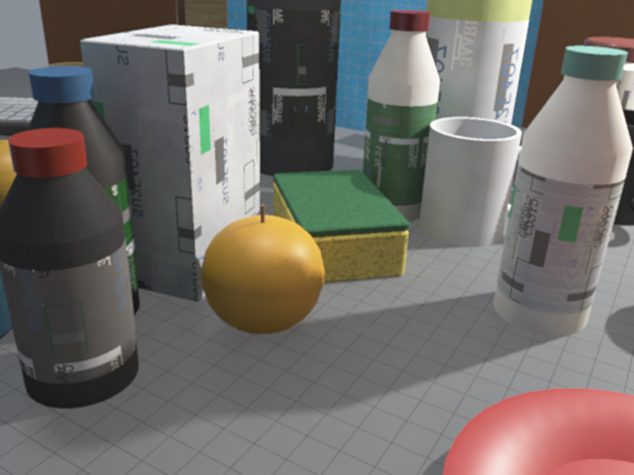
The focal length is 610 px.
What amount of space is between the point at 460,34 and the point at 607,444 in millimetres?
349

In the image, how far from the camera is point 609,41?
54.9 centimetres

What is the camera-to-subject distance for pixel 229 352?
0.337 meters

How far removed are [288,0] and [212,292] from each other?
31.1 cm

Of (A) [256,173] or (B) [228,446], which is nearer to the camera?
(B) [228,446]

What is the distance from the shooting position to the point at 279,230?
0.333 meters

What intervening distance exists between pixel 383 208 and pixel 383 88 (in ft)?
0.335

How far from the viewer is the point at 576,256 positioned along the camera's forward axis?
0.340m

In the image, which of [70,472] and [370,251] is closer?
[70,472]

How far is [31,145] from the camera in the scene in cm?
25.2

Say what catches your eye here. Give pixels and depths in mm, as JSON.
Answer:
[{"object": "mug", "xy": [469, 180], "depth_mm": 448}, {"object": "bottle", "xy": [565, 198], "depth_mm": 328}, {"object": "sponge", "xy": [345, 223], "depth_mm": 402}]

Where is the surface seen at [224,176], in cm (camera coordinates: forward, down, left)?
(38.7, -3.8, 5.9)

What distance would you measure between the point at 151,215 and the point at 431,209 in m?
0.217

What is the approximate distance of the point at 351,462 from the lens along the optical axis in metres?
0.267

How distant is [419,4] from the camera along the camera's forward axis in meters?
1.395

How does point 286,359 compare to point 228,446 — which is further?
point 286,359

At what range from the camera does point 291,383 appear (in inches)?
12.38

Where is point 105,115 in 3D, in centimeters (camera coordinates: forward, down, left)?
(35.1, -7.0, 12.1)
